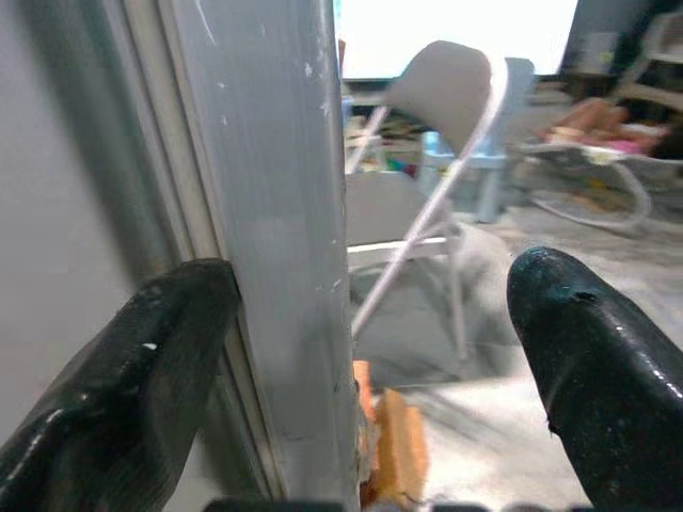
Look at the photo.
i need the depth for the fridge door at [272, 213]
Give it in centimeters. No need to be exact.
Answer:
Roughly 9 cm.
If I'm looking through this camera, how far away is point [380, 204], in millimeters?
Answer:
954 mm.
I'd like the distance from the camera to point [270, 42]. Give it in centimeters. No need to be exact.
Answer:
7 cm.
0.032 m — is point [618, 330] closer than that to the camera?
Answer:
no
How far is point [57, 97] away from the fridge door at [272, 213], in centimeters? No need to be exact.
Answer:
Roughly 4 cm in a straight line.
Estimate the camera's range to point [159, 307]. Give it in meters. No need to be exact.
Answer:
I'd estimate 0.07 m.
